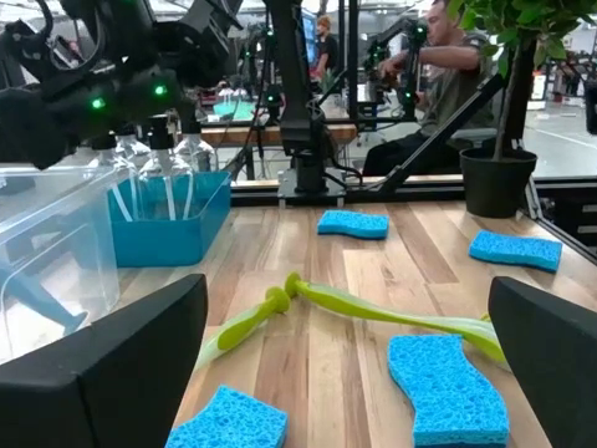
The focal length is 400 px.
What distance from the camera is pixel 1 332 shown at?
0.961 feet

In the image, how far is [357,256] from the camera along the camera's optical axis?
1.795 ft

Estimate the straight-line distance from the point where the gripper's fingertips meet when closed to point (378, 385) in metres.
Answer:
0.245

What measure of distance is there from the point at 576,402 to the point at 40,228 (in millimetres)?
350

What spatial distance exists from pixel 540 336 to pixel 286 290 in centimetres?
37.6

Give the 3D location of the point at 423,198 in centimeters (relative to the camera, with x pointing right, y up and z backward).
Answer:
(24.0, 4.9, -76.2)

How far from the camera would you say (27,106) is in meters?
0.322

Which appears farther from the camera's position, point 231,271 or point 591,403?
point 231,271

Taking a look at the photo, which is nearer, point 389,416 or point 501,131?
point 389,416

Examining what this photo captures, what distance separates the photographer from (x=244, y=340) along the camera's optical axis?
15.24 inches

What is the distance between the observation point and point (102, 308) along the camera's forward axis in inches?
17.36

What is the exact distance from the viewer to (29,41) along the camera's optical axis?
0.358m

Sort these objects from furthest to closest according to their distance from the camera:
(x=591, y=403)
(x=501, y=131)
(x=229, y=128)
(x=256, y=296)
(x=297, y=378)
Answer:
(x=229, y=128) → (x=501, y=131) → (x=256, y=296) → (x=297, y=378) → (x=591, y=403)

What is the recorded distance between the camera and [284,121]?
0.703 meters

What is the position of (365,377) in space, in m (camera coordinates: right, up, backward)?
(0.056, -0.128, -0.331)

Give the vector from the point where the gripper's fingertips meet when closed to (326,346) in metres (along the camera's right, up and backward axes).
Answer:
(0.010, -0.094, -0.264)

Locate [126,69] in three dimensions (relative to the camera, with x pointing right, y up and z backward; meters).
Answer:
(-0.165, 0.149, -0.396)

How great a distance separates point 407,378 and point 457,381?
0.122 feet

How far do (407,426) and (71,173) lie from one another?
408 millimetres

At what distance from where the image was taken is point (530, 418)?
28.1 cm

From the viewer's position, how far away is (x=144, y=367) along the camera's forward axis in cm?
7.6

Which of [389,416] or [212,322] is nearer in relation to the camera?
[389,416]

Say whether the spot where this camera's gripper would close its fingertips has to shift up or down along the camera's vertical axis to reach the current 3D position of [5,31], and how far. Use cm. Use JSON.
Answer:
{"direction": "up", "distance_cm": 18.3}

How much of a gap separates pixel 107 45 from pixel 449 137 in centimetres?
56.1

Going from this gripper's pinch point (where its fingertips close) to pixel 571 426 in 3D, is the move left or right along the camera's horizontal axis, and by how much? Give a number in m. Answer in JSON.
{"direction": "right", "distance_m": 0.037}

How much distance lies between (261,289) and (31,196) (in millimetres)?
269

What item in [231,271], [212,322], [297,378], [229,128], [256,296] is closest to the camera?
[297,378]
